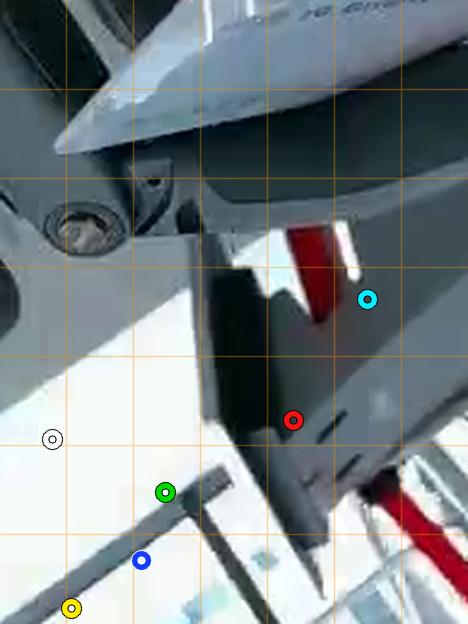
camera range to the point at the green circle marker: 12.4 feet
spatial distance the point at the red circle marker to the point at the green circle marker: 8.8 feet
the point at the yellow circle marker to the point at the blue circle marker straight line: 1.0 feet
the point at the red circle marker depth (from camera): 3.8 feet
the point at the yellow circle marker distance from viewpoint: 12.8 feet
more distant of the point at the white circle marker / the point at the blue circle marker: the point at the blue circle marker
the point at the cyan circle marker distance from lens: 4.0 feet
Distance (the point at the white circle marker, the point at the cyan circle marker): 7.0 feet
